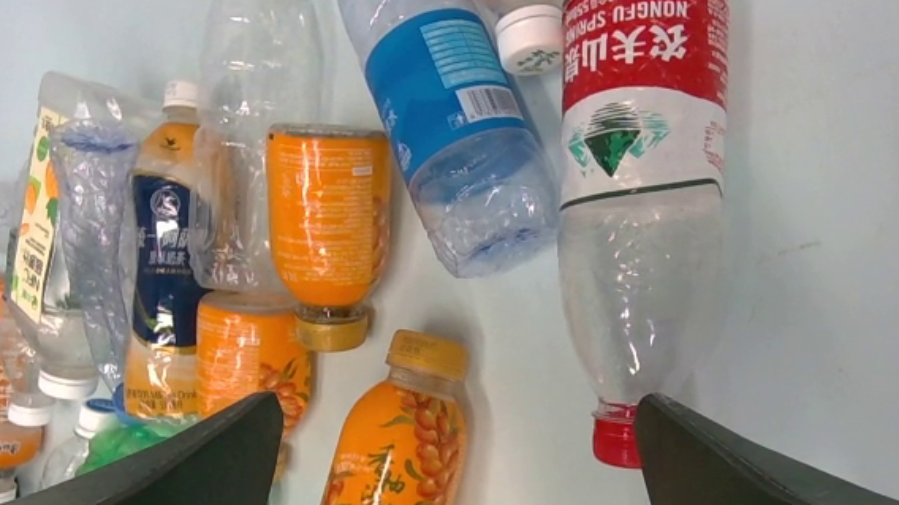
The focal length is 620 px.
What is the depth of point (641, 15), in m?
0.21
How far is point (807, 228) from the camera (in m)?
0.24
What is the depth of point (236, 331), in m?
0.34
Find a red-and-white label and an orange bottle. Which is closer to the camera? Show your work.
Red-and-white label: at (646, 57), depth ≈ 21.5 cm
Orange bottle: at (402, 442), depth ≈ 29.1 cm
Compare the depths: 21.5 < 29.1
Closer to the camera: red-and-white label
